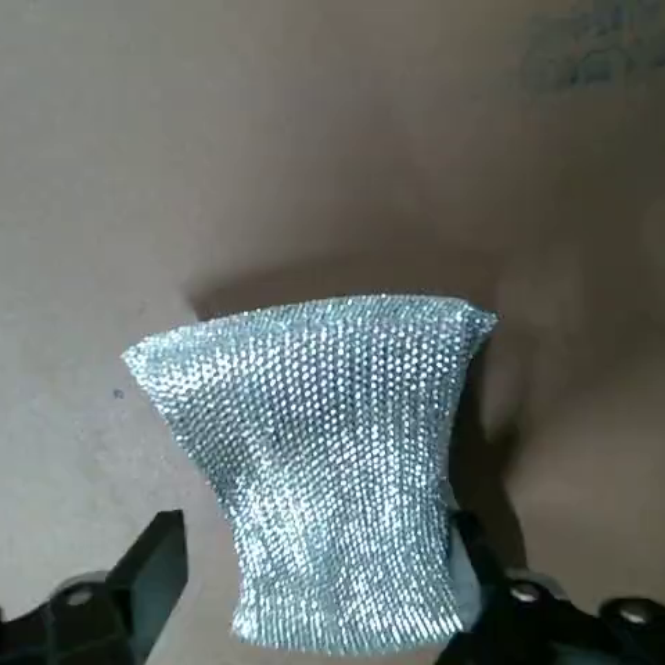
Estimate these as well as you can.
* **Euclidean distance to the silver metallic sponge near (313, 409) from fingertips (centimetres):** 5
